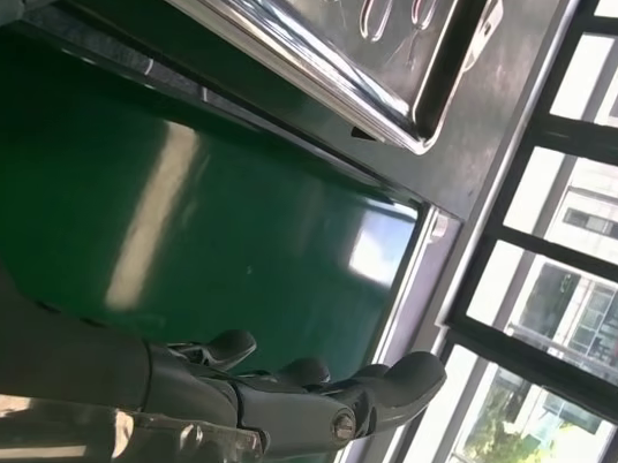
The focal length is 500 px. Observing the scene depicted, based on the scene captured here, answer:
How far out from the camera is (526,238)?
2.343 meters

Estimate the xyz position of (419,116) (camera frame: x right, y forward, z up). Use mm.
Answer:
(73, 331, 76)

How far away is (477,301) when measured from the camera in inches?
95.50

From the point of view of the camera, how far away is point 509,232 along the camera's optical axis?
7.778ft

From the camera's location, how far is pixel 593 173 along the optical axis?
2.241 meters

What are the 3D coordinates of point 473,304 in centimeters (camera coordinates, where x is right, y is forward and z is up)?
(80.9, 243.1, -36.1)

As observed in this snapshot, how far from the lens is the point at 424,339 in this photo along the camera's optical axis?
2.357 metres

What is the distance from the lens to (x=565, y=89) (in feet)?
7.431

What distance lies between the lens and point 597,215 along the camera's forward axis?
2.225 metres

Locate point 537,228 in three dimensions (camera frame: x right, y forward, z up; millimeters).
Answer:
(1082, 2339, 13)

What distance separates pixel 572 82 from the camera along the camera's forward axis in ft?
7.396

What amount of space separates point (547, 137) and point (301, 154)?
2176mm

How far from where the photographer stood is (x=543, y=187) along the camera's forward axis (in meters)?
2.334
